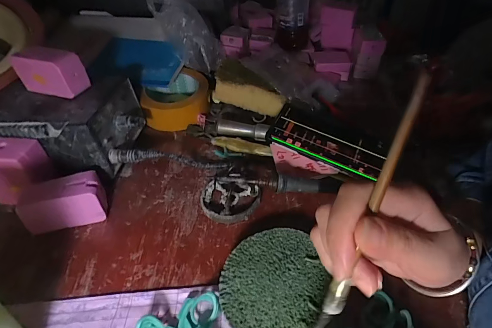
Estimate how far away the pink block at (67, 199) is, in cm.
32.7
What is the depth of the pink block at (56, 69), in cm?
36.0
